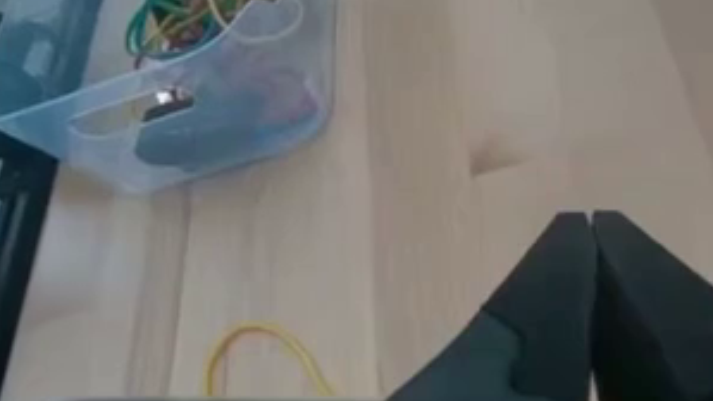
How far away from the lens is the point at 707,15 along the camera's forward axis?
12.16 inches

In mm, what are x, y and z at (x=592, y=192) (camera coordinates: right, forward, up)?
(93, 294, 3)

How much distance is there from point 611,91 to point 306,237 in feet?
0.481

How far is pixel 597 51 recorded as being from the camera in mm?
327

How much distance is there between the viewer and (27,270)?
16.86 inches

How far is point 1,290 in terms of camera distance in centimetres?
41.8

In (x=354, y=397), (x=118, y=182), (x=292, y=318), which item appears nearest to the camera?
(x=354, y=397)

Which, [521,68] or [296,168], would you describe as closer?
[521,68]

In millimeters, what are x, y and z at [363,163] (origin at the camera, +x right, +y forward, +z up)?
(5, 357, 17)

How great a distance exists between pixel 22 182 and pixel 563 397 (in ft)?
1.448

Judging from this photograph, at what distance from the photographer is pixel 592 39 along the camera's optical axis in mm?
332

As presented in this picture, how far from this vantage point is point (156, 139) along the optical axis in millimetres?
375

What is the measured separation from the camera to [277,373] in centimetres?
32.2

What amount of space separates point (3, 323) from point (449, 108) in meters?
0.236

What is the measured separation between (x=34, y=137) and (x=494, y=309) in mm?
337

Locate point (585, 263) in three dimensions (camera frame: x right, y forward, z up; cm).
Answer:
(2.6, 8.7, -0.7)

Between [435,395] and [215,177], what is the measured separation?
0.344m

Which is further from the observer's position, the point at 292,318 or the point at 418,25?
the point at 418,25

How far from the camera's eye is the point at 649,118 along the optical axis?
0.298 meters

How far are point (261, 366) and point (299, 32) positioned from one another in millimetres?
151

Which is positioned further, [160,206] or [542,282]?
[160,206]

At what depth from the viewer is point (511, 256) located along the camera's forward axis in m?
0.298

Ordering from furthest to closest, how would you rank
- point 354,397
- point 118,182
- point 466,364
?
point 118,182, point 354,397, point 466,364
